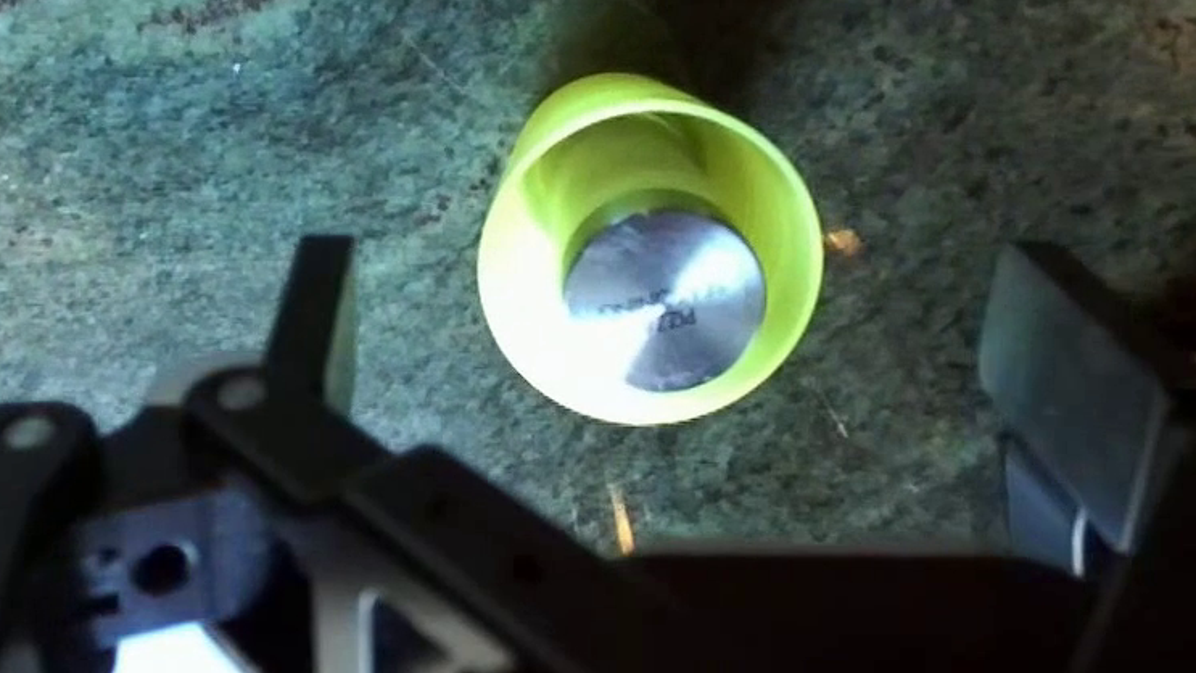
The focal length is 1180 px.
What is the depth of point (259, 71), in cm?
33.9
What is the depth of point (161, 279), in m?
0.357
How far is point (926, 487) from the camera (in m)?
0.371
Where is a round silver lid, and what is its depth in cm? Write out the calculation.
Pixel: (662, 280)
Endpoints: (568, 313), (763, 287)
Size in pixels = √((763 - 568)² + (313 - 287)²) = 197 px
Real size ≈ 4.2 cm
Depth = focal length · real size / size in pixels = 1180 · 4.2 / 197 = 25.2 cm
